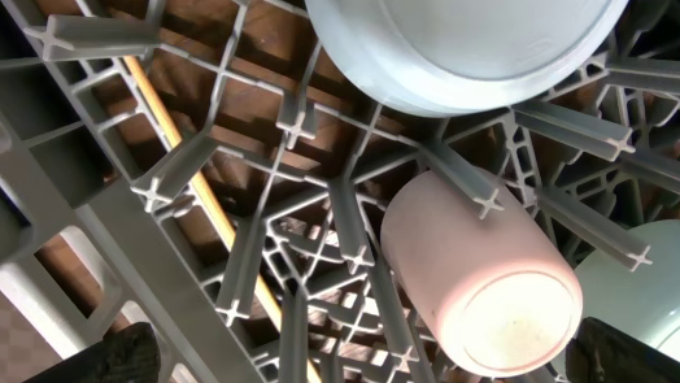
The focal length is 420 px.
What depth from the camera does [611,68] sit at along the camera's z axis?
21.1 centimetres

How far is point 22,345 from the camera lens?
0.866 ft

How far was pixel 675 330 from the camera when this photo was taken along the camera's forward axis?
0.175 m

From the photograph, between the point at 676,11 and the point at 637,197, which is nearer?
the point at 676,11

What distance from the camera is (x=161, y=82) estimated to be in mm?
221

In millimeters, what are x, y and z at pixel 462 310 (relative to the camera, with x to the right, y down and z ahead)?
(45, 43, 150)

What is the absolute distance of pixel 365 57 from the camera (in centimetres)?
14.3

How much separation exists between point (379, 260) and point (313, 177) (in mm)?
60

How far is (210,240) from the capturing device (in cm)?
24.8

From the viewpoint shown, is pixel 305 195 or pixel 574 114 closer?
pixel 574 114

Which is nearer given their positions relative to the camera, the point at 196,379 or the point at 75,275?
the point at 196,379

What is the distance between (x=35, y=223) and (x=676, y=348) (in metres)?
0.268

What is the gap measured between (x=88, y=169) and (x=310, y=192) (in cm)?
10.7

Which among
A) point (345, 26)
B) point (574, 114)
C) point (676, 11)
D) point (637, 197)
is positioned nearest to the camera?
point (345, 26)

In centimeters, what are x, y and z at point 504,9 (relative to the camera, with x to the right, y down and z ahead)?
(5.1, -5.6, 12.8)

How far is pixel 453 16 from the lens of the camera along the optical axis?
128 mm

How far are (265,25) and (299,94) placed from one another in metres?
0.039

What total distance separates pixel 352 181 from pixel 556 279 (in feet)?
0.370

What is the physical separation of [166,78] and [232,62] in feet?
0.115

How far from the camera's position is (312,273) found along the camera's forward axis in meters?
0.252

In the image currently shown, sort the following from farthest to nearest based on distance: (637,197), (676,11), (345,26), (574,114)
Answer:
(637,197)
(676,11)
(574,114)
(345,26)

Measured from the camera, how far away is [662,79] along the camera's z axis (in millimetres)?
184

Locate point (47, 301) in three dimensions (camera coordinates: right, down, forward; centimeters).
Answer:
(-10.2, 3.9, 14.9)
